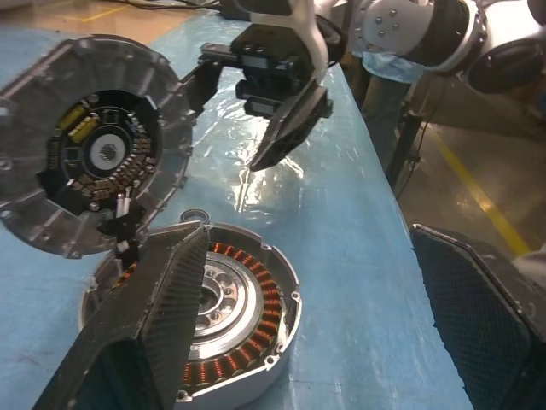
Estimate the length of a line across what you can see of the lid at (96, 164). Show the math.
Real size ≈ 8.4 cm
Edges: (96, 35), (96, 252)
Size in pixels = 252 − 35 = 217 px
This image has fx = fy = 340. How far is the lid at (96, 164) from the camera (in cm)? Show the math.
Distance from the camera = focal length × real size ÷ size in pixels = 340 × 8.4 ÷ 217 = 13.2 cm
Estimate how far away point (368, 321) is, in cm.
19.0
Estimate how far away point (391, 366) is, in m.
0.170
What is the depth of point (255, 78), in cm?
22.0
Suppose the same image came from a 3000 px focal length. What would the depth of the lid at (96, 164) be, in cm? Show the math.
Distance from the camera = focal length × real size ÷ size in pixels = 3000 × 8.4 ÷ 217 = 116.1 cm
